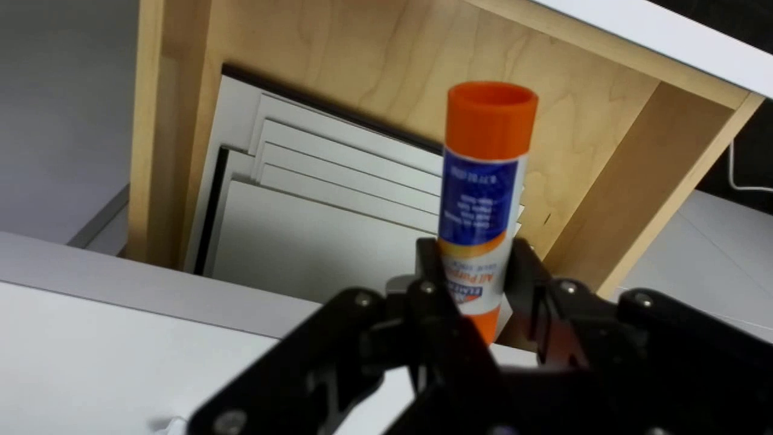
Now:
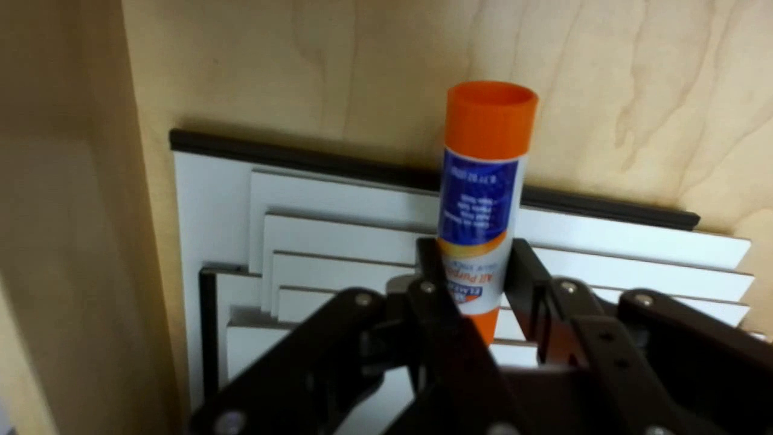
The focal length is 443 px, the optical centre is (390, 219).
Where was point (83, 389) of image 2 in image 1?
[161, 184]
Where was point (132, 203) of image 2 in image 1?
[194, 98]
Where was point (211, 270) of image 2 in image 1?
[226, 147]
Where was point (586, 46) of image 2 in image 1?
[447, 61]
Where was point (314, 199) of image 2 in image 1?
[293, 116]
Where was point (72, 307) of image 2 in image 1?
[168, 138]
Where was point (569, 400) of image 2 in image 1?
on the gripper
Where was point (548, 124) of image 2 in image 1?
[426, 99]
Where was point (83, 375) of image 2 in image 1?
[163, 177]
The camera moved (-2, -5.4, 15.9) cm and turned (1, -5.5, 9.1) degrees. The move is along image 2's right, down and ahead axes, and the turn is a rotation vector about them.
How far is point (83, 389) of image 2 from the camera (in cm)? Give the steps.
Same point in image 1: (161, 184)
Lens distortion: small
Corrected for the turn = (161, 184) rotated by (-1, 5.5, -9.1) degrees = (211, 225)
Parallax in y = 225 - 389 = -164 px
Pixels from centre = 225 - 219 = 6 px
Depth = (focal length * move down - pixels from centre * move ahead) / parallax = (443 * (-5.4) - 6 * 15.9) / (-164) = (-2392.2 - 95.4) / (-164) = -2487.6 / (-164) = 15.2 cm
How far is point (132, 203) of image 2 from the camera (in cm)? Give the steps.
Same point in image 1: (194, 98)
Lens distortion: small
Corrected for the turn = (194, 98) rotated by (-1, 5.5, -9.1) degrees = (228, 138)
Parallax in x = 228 - 132 = 96 px
Pixels from centre = 228 - 390 = -162 px
Depth = (focal length * move right - pixels from centre * move ahead) / parallax = (443 * (-2) - (-162) * 15.9) / 96 = (-886 - (-2575.8)) / 96 = 1689.8 / 96 = 17.6 cm
